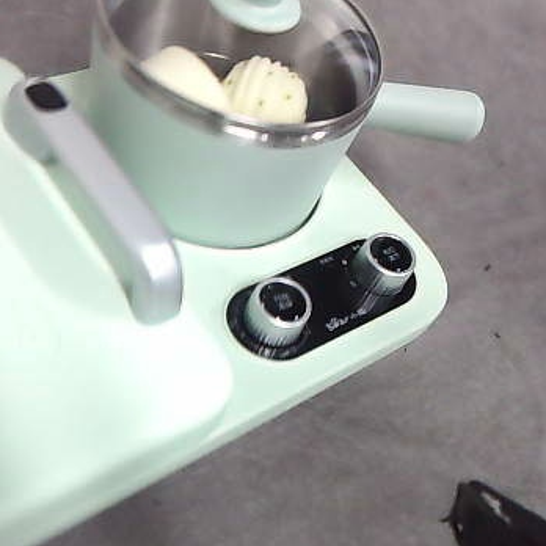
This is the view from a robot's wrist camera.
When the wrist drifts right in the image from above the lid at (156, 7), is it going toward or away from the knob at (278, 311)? toward
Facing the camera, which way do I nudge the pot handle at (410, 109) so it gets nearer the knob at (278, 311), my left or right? right
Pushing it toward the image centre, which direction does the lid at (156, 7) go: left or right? right
